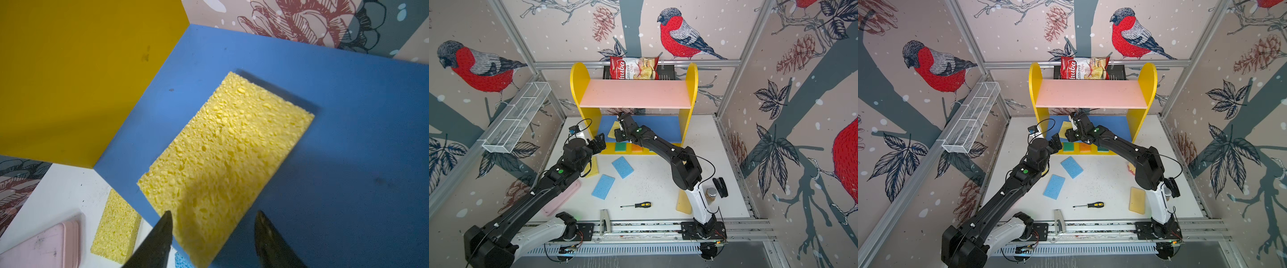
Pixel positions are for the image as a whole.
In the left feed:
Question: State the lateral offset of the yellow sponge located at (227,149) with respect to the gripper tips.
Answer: That's 1.1 centimetres to the right.

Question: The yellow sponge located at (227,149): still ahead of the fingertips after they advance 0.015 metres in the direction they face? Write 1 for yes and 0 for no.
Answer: 1

